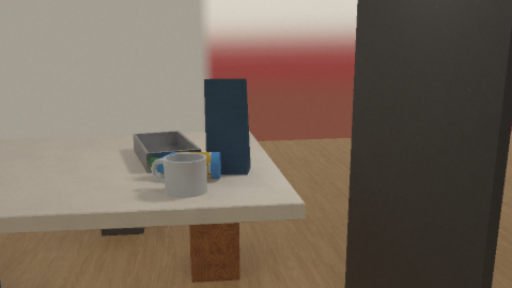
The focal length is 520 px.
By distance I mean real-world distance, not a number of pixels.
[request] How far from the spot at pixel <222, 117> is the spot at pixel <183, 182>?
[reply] About 0.189 m.
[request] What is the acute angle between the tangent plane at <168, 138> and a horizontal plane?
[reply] About 90°.
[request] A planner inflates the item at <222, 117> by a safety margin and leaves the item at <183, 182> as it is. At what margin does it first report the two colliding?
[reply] About 0.086 m.
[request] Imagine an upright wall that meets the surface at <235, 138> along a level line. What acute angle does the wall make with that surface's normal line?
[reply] About 90°.
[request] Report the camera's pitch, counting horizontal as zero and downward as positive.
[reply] About 11°.
